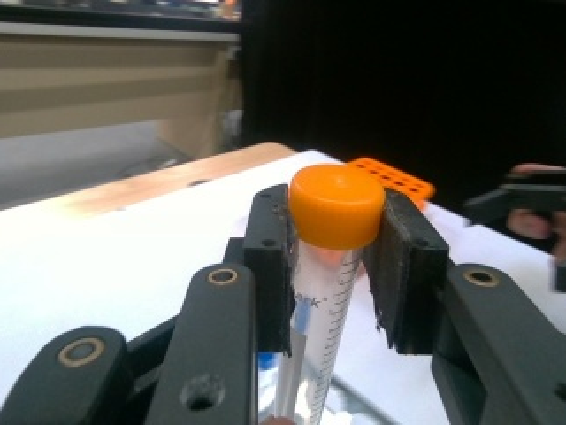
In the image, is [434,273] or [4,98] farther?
[4,98]

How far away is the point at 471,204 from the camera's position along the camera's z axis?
0.335m

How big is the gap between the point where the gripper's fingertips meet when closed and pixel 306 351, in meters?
0.040

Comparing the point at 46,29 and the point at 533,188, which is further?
the point at 46,29

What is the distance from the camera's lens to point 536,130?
952 millimetres

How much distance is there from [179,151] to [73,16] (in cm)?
101.3

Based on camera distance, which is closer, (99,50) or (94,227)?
(94,227)

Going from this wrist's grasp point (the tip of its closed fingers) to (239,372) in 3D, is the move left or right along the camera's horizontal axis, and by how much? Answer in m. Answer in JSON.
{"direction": "left", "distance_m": 0.017}

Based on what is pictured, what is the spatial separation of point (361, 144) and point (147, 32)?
2.936 ft

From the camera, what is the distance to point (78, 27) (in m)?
1.312

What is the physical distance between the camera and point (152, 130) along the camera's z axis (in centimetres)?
226.7

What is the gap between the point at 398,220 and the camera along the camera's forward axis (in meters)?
0.090

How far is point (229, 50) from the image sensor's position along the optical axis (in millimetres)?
1803

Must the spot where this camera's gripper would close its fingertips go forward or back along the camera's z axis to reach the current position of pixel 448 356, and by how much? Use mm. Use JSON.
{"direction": "back", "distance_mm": 35}

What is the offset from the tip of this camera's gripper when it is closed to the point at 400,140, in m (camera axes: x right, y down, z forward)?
(0.370, -0.234, 1.126)

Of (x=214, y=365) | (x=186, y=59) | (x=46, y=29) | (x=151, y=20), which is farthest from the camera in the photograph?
(x=186, y=59)

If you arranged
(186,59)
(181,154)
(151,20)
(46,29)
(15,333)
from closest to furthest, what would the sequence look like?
1. (15,333)
2. (46,29)
3. (151,20)
4. (186,59)
5. (181,154)

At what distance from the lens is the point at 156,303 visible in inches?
14.00

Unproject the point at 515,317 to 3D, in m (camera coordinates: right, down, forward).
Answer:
(0.038, 0.017, 0.062)

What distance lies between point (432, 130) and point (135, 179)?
89.9 centimetres

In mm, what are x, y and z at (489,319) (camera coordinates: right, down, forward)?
(33, 17, 62)

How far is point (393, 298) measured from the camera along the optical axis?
0.086 meters

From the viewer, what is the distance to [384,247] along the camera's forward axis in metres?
0.094

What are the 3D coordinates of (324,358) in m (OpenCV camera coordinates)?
(0.013, 0.045, 0.118)

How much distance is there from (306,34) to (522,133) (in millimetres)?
812

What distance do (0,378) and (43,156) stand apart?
177.4 cm

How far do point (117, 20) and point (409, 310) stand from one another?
156.1 centimetres
